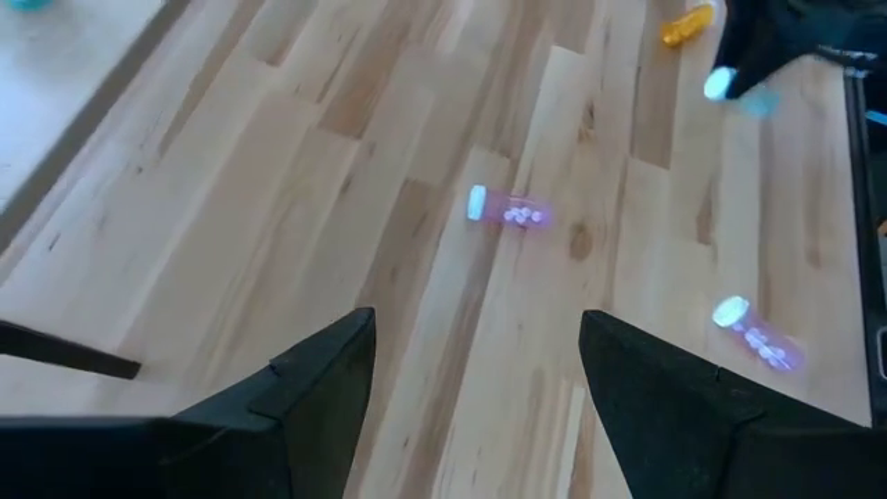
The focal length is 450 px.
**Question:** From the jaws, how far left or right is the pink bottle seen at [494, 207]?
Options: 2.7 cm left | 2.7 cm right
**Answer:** 2.7 cm right

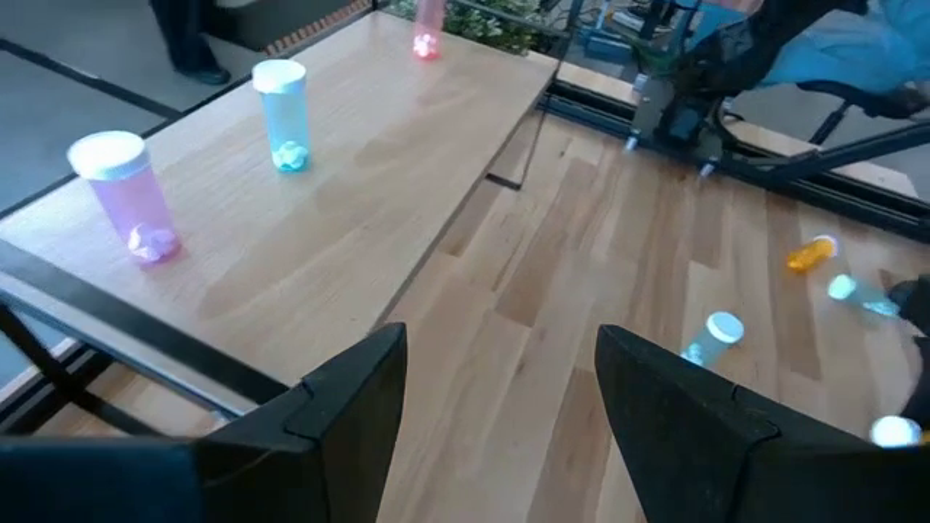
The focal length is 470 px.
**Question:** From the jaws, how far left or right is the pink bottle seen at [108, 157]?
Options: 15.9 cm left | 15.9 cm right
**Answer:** 15.9 cm left

